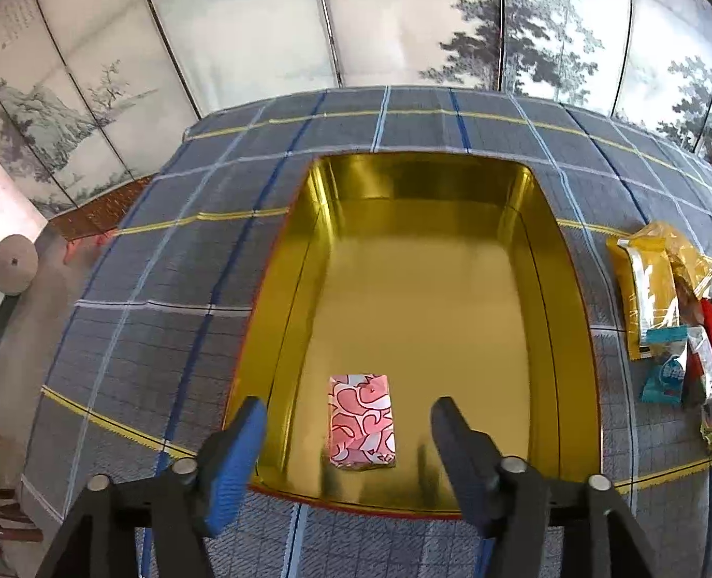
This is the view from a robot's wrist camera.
Can you tell how far the point at [621, 277] is from the camera? A rough figure will do. Say it as you would aloud.
Nineteen centimetres.
For this image, determine the depth of the pink patterned packet @ [362, 423]. A rough figure will do. Say it as you would aloud.
Fourteen centimetres.
please estimate depth for the gold tin @ [578, 331]
A rough figure will do. Say it as you would aloud.
Fourteen centimetres.
